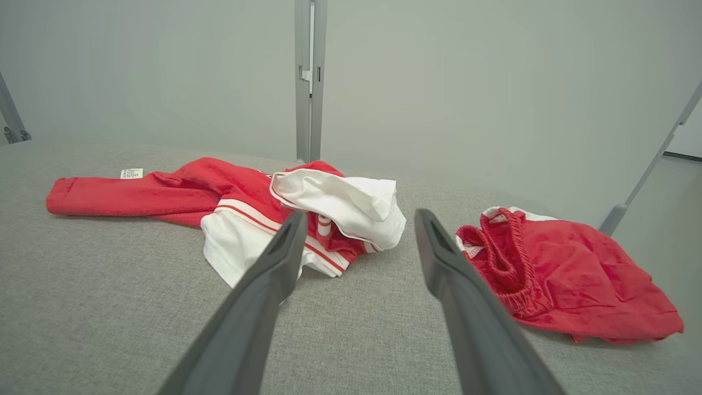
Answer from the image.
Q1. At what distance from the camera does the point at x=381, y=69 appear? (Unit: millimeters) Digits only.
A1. 695

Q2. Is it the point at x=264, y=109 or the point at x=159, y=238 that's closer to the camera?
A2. point at x=159, y=238

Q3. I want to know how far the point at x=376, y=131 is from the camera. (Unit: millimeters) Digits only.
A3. 774

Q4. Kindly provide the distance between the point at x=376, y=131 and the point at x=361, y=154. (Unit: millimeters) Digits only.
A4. 83

